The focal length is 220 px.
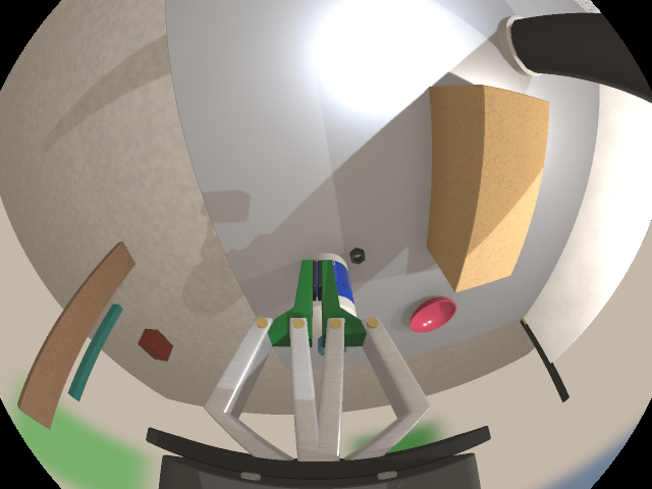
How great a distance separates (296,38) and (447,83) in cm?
17.0

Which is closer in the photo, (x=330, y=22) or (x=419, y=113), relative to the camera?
(x=330, y=22)

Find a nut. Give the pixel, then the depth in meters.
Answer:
(359, 258), 0.309 meters

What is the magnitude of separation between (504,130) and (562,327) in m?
0.626

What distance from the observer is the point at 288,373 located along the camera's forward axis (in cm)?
221.2

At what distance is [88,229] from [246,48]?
6.543 ft

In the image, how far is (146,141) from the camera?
0.811 meters

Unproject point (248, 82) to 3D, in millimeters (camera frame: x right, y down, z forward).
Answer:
(-80, -166, 177)

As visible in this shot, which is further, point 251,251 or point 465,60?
point 251,251

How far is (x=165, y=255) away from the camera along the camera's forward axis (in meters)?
1.221

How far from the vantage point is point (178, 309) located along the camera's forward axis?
5.025ft

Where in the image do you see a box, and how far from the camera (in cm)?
(483,179), 15.2 cm

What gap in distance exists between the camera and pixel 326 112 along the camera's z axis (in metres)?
0.203

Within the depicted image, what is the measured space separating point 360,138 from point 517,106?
16.3 cm

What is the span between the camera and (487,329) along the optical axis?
0.495m

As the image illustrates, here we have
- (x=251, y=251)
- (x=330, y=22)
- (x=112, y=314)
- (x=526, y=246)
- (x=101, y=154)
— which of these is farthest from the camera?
(x=112, y=314)

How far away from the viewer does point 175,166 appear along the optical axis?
3.010 feet

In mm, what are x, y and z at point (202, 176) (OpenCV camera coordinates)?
(-148, -81, 231)

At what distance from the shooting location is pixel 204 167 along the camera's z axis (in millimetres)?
225

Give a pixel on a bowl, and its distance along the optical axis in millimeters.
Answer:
[432, 314], 402 millimeters
